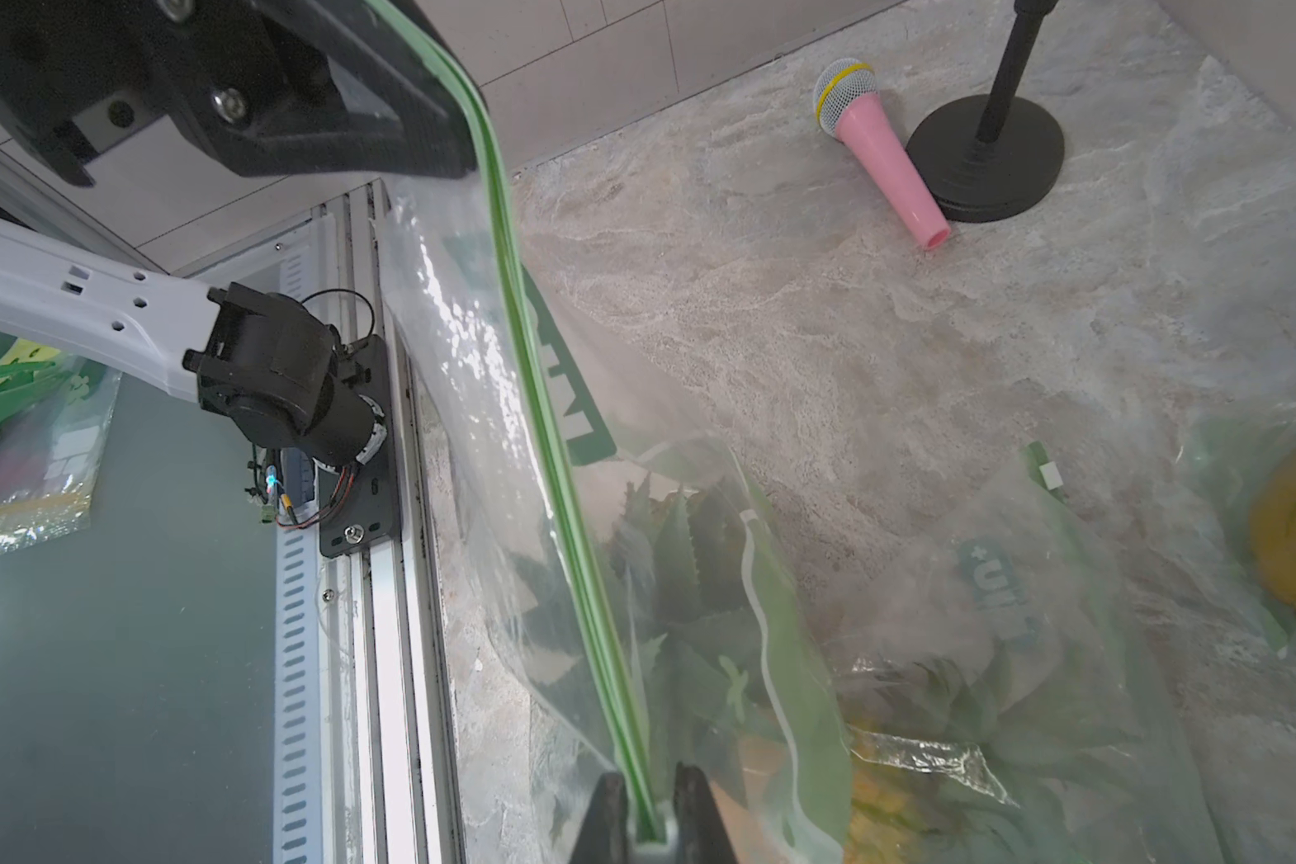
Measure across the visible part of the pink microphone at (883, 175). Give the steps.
Actual size ~ 16.6 cm
Endpoints: (829, 65), (919, 246)
Size in the image = sqrt((919 - 829)**2 + (246 - 65)**2) = 202 px
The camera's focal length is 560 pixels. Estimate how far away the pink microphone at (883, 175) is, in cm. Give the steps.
Distance from the camera = focal length * actual size / size in the image = 560 * 16.6 / 202 = 46.0 cm
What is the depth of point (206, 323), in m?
0.354
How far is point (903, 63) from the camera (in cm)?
51.7
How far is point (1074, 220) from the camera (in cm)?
42.3
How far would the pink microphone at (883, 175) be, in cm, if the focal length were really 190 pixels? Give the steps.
Distance from the camera = focal length * actual size / size in the image = 190 * 16.6 / 202 = 15.6 cm
